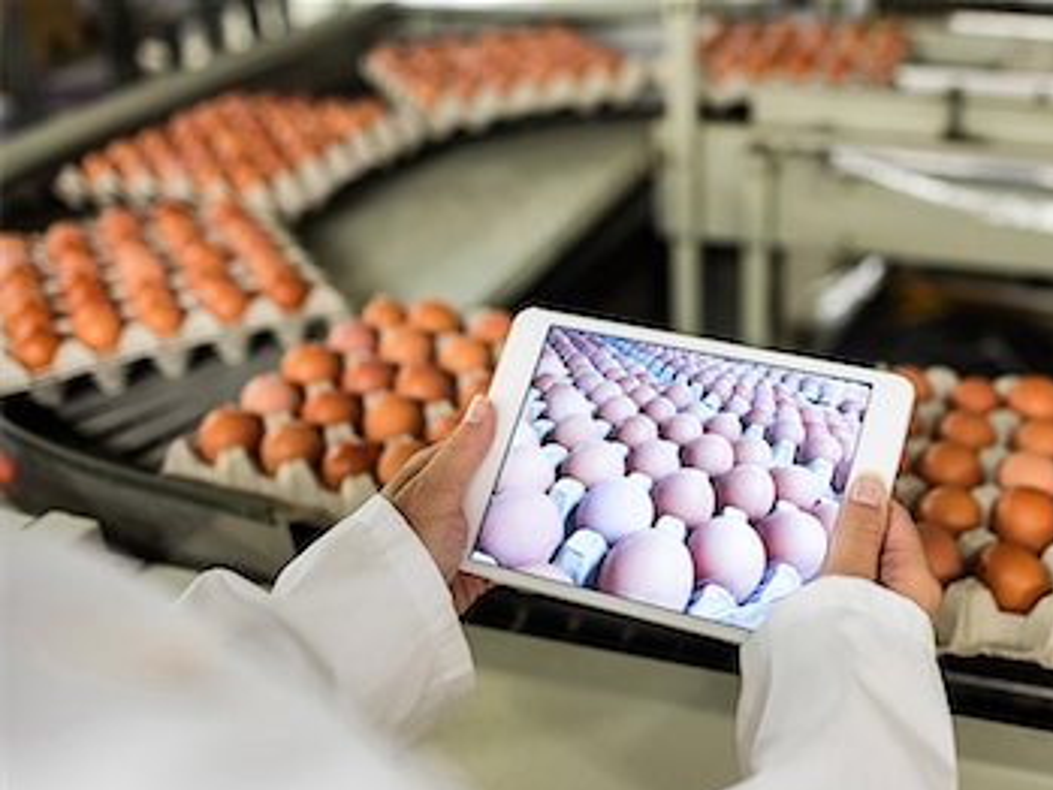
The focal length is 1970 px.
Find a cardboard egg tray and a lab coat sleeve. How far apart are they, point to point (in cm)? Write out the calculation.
Cardboard egg tray: at (276, 188), depth ≈ 168.7 cm
Lab coat sleeve: at (354, 619), depth ≈ 88.7 cm
Difference across the image ≈ 36.0 cm
Depth difference = 168.7 - 88.7 = 80.0 cm
Straight-line distance = √(difference across the image² + depth difference²) = √(36.0² + 80.0²) = 87.7 cm
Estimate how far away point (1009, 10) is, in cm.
197.9
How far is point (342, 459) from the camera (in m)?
1.121
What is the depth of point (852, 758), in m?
0.814
